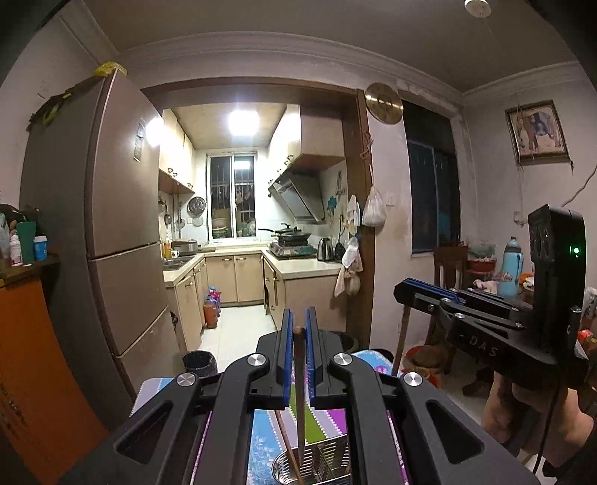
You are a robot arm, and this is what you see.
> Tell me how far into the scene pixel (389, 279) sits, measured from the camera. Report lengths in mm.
The distance between the lens and pixel (389, 279) is 1559 millimetres.
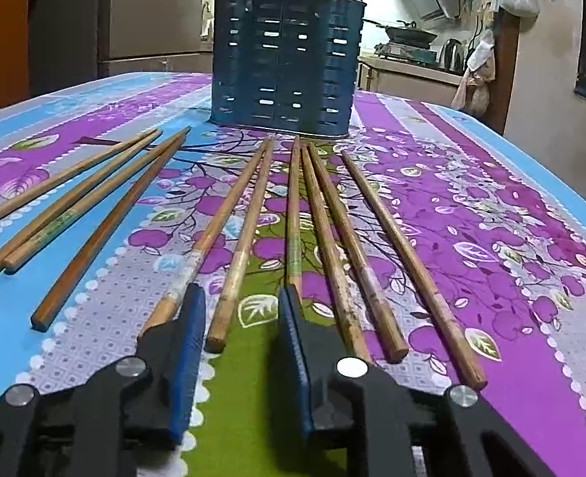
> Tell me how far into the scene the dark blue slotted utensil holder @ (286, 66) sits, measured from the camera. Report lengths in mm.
The distance between the lens and the dark blue slotted utensil holder @ (286, 66) is 319 millimetres.
